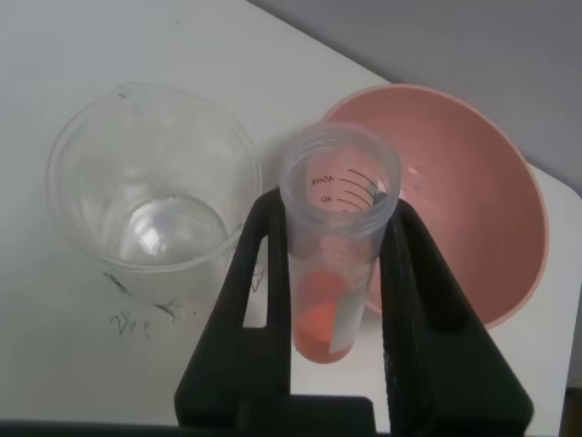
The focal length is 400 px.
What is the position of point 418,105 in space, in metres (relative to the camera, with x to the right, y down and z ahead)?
(0.082, -0.073, 0.252)

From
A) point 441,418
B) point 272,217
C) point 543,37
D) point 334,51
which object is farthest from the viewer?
point 334,51

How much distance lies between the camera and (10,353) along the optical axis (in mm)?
210

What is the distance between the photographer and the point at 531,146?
326 millimetres

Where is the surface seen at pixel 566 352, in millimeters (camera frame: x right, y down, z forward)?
(206, 100, 286)

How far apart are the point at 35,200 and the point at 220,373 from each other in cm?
22.5

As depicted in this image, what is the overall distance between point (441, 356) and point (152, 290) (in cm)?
19.8

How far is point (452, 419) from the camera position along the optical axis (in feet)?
0.204

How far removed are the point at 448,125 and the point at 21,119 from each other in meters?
0.279

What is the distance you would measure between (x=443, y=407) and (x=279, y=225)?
0.064m

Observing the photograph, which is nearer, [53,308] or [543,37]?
[53,308]

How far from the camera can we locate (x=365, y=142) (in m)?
0.117

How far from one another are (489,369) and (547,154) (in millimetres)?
324

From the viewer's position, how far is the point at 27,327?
0.710 feet

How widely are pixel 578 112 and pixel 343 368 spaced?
0.251 metres

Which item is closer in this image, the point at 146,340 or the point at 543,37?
the point at 146,340

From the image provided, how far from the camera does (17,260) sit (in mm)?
227

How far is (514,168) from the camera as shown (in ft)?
0.800

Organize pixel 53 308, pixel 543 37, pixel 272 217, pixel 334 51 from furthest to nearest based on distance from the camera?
pixel 334 51 → pixel 543 37 → pixel 53 308 → pixel 272 217

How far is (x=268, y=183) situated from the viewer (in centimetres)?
27.9

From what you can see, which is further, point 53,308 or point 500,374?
point 53,308

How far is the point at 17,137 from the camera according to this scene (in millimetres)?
253

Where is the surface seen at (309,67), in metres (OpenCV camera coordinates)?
(0.016, -0.124, 0.325)
